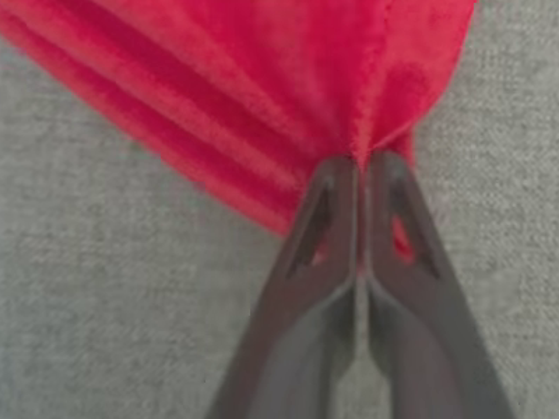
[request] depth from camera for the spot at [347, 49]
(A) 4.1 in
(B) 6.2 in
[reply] A
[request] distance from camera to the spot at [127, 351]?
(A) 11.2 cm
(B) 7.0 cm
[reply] A
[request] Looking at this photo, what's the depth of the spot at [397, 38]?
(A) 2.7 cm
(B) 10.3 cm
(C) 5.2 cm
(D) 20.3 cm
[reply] B
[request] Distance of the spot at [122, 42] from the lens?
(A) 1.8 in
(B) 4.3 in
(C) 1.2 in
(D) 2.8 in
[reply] B
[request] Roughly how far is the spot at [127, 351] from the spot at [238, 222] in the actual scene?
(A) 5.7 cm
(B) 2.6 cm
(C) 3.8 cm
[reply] B
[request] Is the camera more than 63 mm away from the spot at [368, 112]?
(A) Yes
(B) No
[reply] A
